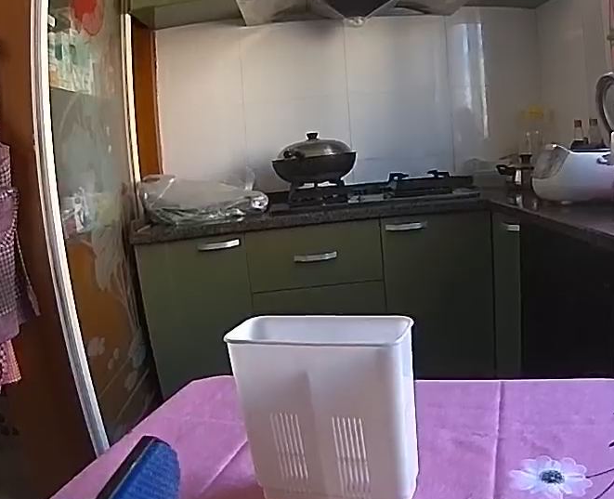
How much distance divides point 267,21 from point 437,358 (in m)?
1.563

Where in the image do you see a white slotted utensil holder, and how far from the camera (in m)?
(332, 413), 0.424 m

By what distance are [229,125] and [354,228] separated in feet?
2.712

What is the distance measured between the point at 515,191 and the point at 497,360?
63.7 centimetres

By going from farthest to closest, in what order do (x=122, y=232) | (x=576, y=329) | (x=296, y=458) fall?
(x=122, y=232), (x=576, y=329), (x=296, y=458)

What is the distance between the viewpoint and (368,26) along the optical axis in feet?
7.818

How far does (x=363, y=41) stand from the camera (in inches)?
94.12

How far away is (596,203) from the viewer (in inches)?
61.28

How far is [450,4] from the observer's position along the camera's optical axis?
2.202 metres

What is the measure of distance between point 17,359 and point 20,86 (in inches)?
29.29

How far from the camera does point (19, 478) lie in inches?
72.16

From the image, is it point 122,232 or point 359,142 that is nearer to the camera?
point 122,232

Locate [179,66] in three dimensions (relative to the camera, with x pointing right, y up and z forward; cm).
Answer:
(-57.7, 80.0, 239.7)

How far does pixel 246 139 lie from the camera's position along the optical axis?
2442 mm

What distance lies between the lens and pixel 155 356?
2.052 m

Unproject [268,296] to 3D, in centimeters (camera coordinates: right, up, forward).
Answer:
(-13.5, -16.4, 200.9)

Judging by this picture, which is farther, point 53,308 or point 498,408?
point 53,308

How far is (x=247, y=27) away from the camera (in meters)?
2.372
